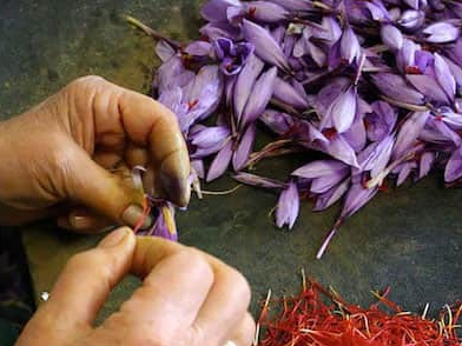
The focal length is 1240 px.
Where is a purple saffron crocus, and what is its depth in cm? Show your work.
Pixel: (288, 206)
Edges: (283, 226), (292, 181)
Size in pixels = sqrt((292 - 283)^2 + (226 - 181)^2) = 46 px
Physical size: about 2.9 cm
Distance = focal length * physical size / size in pixels = 1240 * 2.9 / 46 = 78.2 cm
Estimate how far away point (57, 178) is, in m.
0.702
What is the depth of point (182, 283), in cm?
56.9
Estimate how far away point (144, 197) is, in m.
0.703
